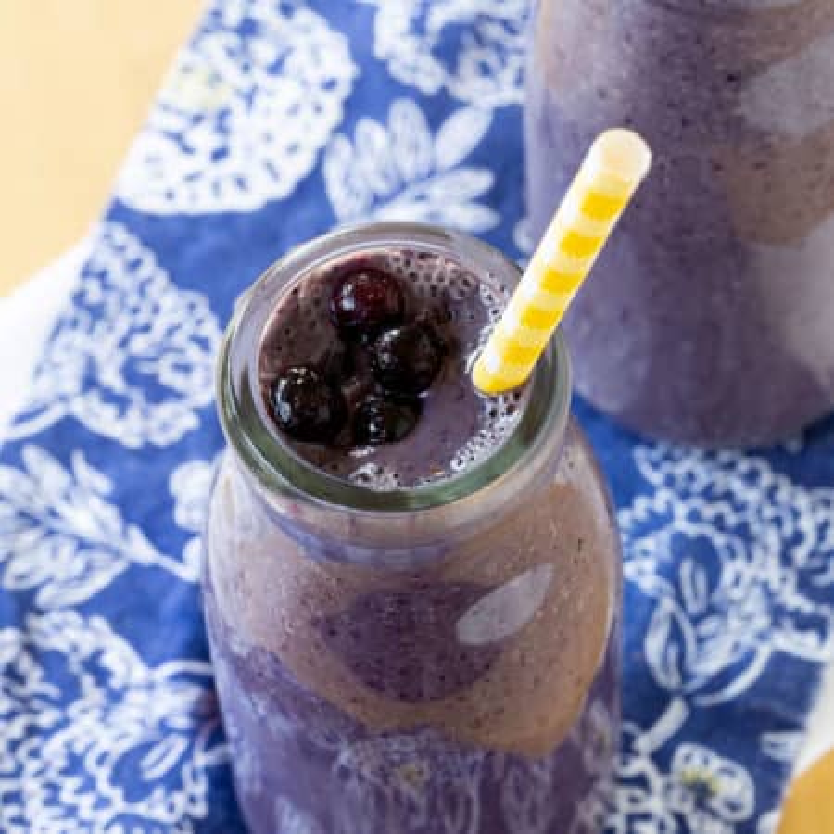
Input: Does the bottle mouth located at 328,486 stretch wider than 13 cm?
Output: No
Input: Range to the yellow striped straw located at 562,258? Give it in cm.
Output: Approximately 37.2 cm.
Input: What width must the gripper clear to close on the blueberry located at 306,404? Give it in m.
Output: 0.012 m or so.
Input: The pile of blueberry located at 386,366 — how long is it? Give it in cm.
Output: 2.7 cm, roughly.
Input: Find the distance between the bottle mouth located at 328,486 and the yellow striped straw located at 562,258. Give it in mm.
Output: I get 50 mm.
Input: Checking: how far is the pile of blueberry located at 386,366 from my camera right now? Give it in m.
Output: Roughly 0.401 m from the viewpoint.
